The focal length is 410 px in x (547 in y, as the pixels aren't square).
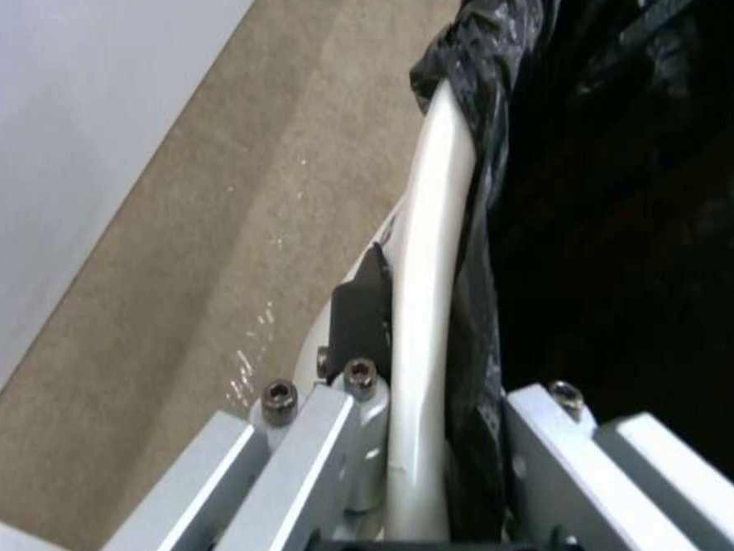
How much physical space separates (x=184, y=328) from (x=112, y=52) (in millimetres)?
253

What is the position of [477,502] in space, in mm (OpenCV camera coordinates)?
(25, 38, 91)

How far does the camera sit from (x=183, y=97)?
606 millimetres

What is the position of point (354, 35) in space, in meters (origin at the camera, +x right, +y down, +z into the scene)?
(-0.027, -0.380, 0.858)

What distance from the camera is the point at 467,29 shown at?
4.48 inches

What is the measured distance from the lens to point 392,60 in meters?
0.877

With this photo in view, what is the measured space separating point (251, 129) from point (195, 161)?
0.104m

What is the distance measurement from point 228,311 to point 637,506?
0.539 metres

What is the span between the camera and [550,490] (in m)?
0.079

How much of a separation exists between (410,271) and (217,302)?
0.499m

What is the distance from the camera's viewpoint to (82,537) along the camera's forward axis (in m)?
0.418

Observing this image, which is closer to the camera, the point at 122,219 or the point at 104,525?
the point at 104,525

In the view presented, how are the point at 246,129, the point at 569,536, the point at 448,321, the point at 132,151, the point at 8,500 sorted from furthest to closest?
1. the point at 246,129
2. the point at 132,151
3. the point at 8,500
4. the point at 448,321
5. the point at 569,536

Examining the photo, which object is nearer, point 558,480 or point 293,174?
point 558,480

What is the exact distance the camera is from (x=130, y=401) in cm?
48.0

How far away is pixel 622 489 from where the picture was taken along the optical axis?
0.070 meters

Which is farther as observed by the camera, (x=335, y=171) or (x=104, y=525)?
(x=335, y=171)

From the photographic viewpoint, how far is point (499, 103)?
10.5 centimetres

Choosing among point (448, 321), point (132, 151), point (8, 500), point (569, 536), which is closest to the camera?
point (569, 536)

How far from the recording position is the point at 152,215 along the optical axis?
0.549 m

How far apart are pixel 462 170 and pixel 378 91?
76.2 cm

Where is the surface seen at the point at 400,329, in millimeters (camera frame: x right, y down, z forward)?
(8, 10, 98)
